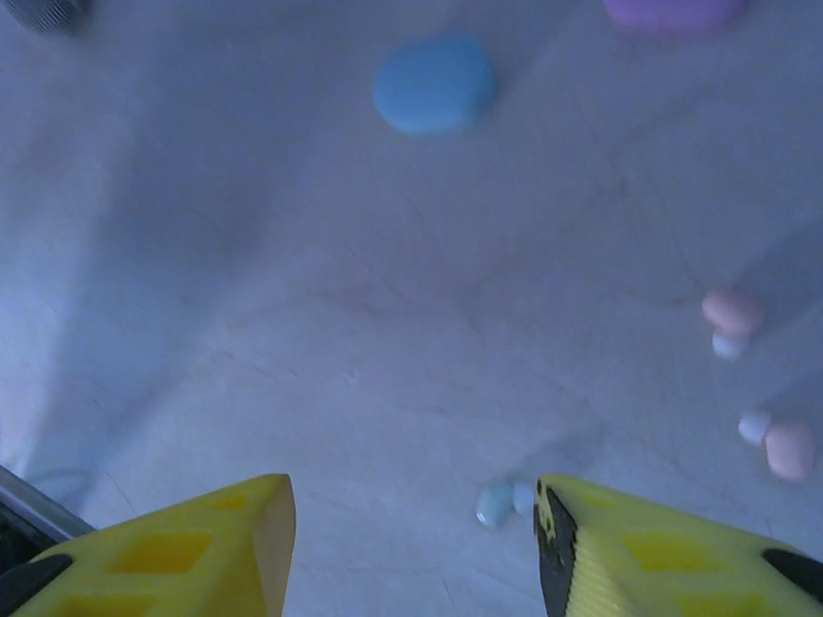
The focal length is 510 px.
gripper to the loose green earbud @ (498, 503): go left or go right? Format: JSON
{"value": "right"}
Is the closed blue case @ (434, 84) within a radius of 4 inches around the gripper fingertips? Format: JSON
{"value": false}
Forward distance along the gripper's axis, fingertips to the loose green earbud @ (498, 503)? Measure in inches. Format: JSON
{"value_in": 4.1}
